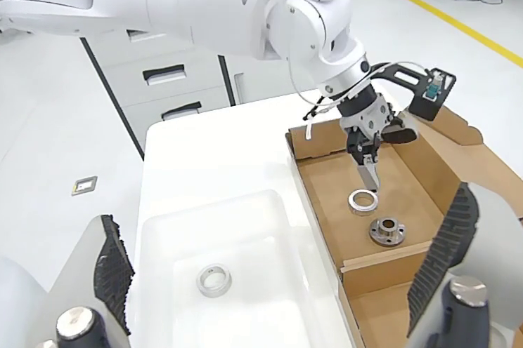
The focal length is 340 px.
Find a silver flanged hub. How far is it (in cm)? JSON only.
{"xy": [387, 232], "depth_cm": 51.8}
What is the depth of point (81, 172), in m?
1.85
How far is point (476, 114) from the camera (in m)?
1.86
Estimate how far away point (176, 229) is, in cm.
58.3
